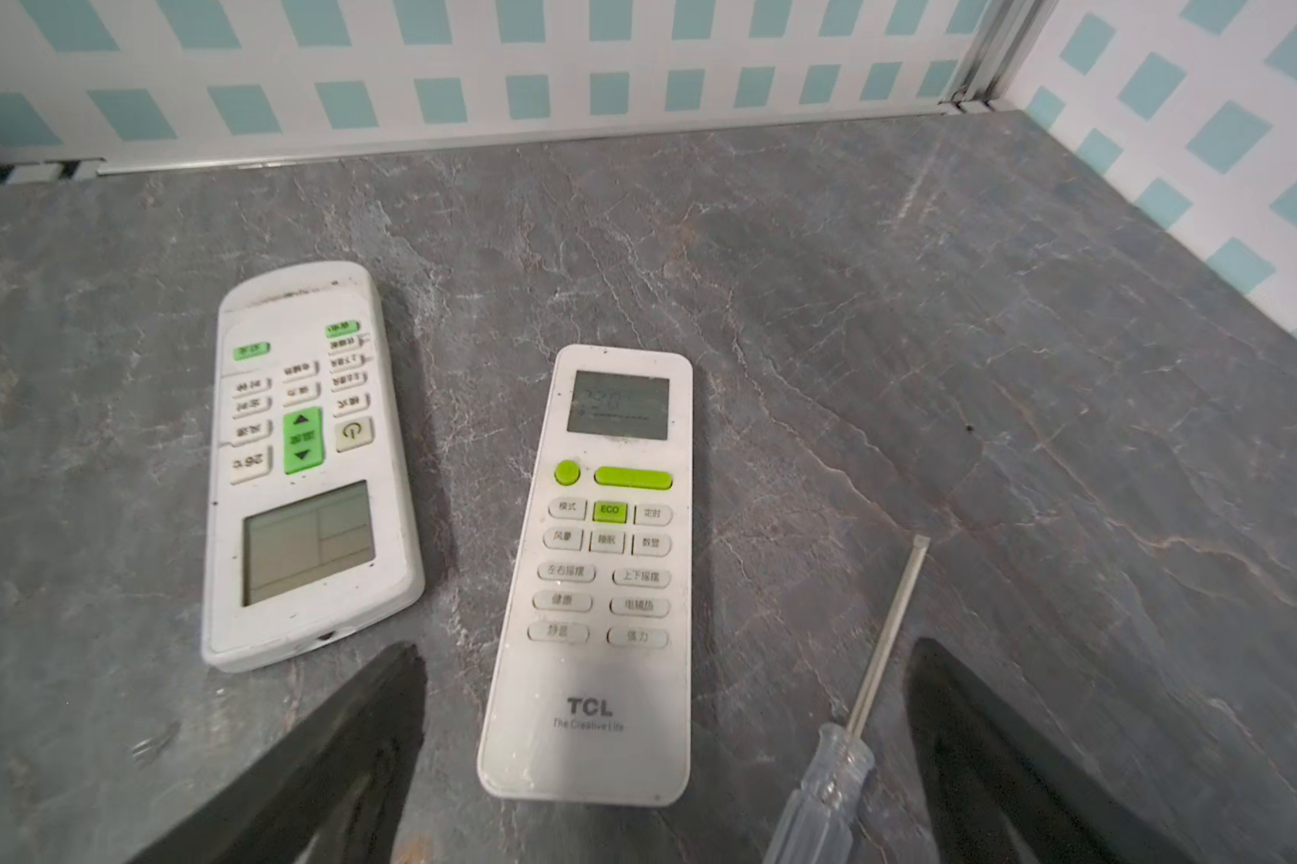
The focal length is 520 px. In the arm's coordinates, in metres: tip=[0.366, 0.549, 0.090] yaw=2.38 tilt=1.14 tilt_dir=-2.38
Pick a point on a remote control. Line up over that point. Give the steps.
Remote control: pixel (586, 735)
Spot straight below the gripper: (632, 727)
Gap right in the picture ≈ -0.013 m
Gap up in the picture ≈ -0.001 m
Picture right, in the arm's axes = (cos(yaw), sin(yaw)) = (cos(2.38), sin(2.38)) = (-0.724, 0.690)
Picture up, in the arm's axes = (-sin(yaw), cos(yaw)) = (-0.690, -0.724)
Move = gap right × picture right + gap up × picture up = -0.013 × (-0.724, 0.690) + (-0.001) × (-0.690, -0.724) = (0.010, -0.008) m
Target = tip + move = (0.366, 0.549) + (0.010, -0.008) = (0.376, 0.541) m
Length of the move = √(0.010² + (-0.008)²) = 0.013 m
Lined up before the move (within 0.02 m)? 0.013 < 0.02, so yes
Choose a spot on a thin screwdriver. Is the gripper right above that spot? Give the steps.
Thin screwdriver: pixel (812, 835)
Spot straight below the gripper: (632, 727)
Gap right in the picture ≈ 0.050 m
Gap up in the picture ≈ -0.022 m
Picture right, in the arm's axes = (cos(yaw), sin(yaw)) = (cos(2.38), sin(2.38)) = (-0.724, 0.690)
Picture up, in the arm's axes = (-sin(yaw), cos(yaw)) = (-0.690, -0.724)
Move = gap right × picture right + gap up × picture up = 0.050 × (-0.724, 0.690) + (-0.022) × (-0.690, -0.724) = (-0.021, 0.050) m
Target = tip + move = (0.366, 0.549) + (-0.021, 0.050) = (0.345, 0.599) m
Length of the move = √((-0.021)² + 0.050²) = 0.054 m
Lined up (within 0.02 m)? 0.054 ≥ 0.02, so no
